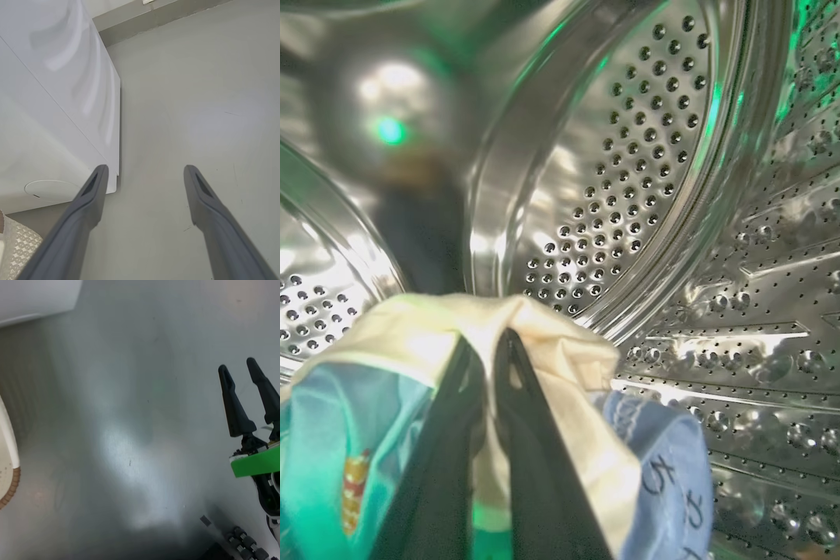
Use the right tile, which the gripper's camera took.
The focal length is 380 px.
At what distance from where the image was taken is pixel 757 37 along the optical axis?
26.8 centimetres

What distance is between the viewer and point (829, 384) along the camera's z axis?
228 millimetres

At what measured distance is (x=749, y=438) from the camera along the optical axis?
0.249 meters

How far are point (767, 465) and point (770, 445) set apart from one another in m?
0.011

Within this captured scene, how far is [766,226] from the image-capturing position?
11.29 inches

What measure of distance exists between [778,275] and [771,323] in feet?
0.104

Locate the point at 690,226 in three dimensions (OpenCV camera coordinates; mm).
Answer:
(102, -43, 323)

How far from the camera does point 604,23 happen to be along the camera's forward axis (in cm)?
25.8

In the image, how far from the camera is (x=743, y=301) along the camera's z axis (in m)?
0.289

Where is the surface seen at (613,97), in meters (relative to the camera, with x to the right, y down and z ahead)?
(0.038, -0.135, 0.287)

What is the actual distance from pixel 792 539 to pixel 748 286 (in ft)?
0.495

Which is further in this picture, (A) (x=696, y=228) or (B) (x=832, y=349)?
(A) (x=696, y=228)

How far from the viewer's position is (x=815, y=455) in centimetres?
21.7

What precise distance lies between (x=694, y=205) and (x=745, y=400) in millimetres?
147

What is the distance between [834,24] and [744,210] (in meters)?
0.121

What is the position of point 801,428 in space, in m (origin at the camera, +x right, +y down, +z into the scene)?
(0.130, 0.081, 0.228)

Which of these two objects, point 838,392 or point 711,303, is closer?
point 838,392

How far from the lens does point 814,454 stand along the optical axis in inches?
8.56

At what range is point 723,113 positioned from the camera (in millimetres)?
295

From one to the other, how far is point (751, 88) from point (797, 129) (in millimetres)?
44
